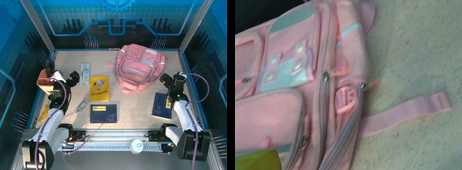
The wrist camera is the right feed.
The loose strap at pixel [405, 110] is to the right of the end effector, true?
Yes.
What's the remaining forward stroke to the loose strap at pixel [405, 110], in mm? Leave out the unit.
157
